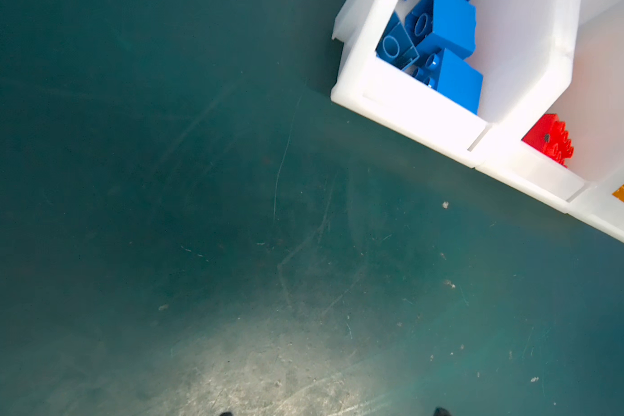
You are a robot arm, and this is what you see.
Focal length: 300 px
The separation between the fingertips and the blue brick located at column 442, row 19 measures 23 cm.
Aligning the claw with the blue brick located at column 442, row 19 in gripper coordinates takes 8 cm right and 12 cm up.
